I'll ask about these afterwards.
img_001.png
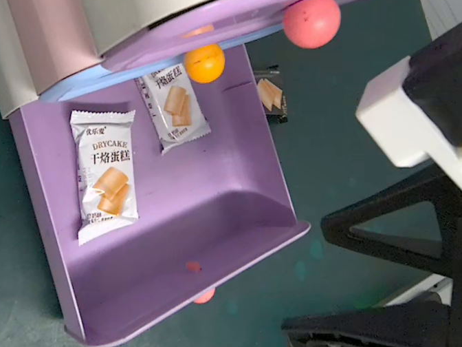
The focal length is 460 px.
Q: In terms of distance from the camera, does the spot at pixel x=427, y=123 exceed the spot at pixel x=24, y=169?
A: No.
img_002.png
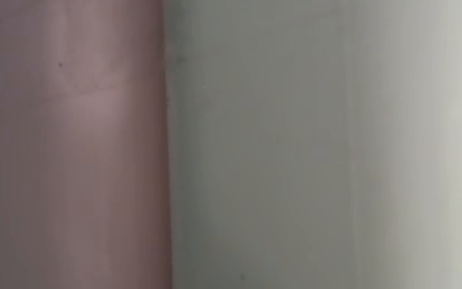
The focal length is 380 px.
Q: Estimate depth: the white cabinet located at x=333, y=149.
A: 5.8 cm or so.
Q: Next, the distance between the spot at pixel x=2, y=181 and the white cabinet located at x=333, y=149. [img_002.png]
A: My estimate is 7.7 cm.
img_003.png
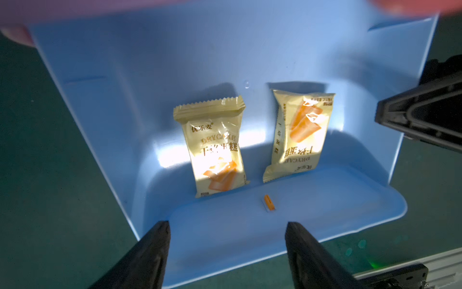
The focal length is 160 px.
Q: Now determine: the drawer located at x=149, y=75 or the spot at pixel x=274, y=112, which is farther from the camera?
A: I'd go with the spot at pixel x=274, y=112.
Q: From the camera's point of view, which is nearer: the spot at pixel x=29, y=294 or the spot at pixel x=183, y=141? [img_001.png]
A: Pretty sure it's the spot at pixel x=29, y=294.
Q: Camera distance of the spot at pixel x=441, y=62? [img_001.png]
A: Maybe 18.3 cm.
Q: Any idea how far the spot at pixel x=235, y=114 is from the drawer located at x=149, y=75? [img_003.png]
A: Approximately 8.2 cm.
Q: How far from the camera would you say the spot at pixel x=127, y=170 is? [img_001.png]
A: Roughly 33.9 cm from the viewpoint.
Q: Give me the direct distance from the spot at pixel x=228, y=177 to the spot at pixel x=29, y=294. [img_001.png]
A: They're about 19.3 cm apart.
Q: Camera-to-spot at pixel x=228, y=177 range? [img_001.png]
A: Looks like 41.9 cm.
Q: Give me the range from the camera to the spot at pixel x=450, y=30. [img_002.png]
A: That's 5.8 cm.
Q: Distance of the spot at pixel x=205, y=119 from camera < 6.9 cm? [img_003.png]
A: No.
